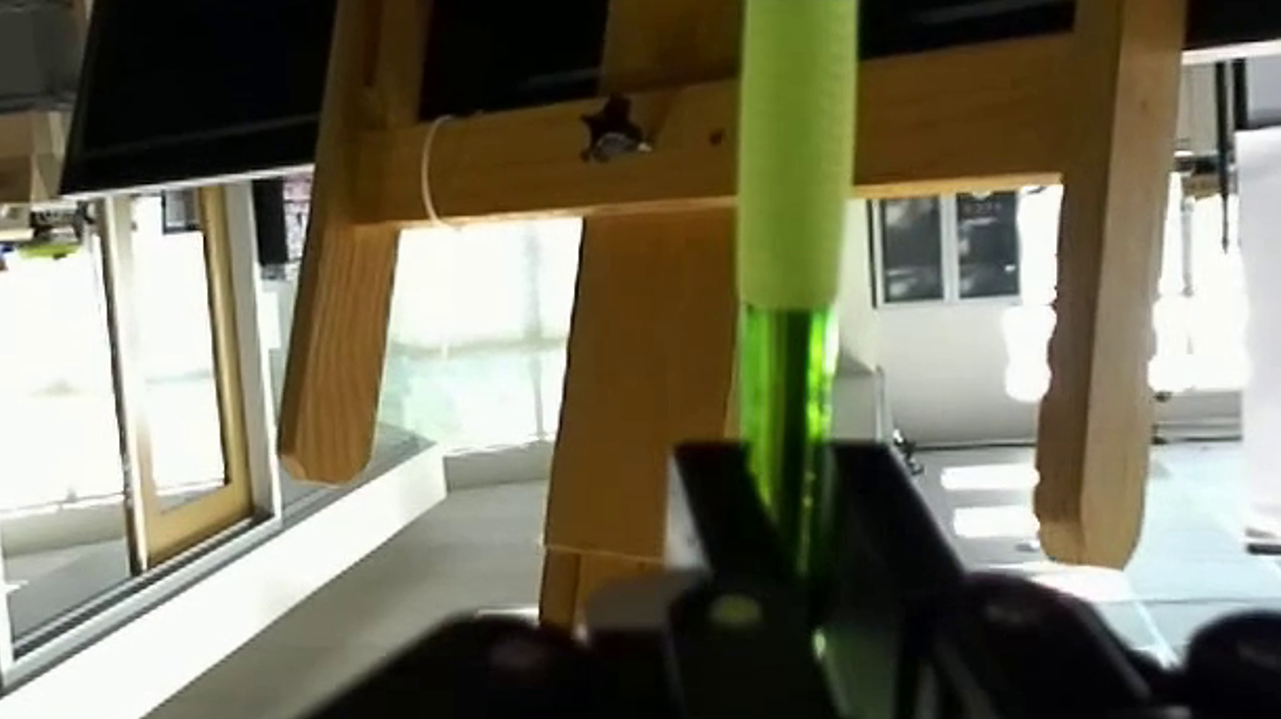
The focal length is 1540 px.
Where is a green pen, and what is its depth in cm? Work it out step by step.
Position in the image: (797, 49)
Edge pixels: (739, 181), (850, 185)
Size in the image = √((850 − 739)² + (185 − 181)²) = 111 px
Actual size ≈ 1.2 cm
Depth = focal length × actual size ÷ size in the image = 1540 × 1.2 ÷ 111 = 16.6 cm
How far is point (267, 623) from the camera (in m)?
5.217
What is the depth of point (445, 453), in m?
6.609
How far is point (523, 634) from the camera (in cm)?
12.0
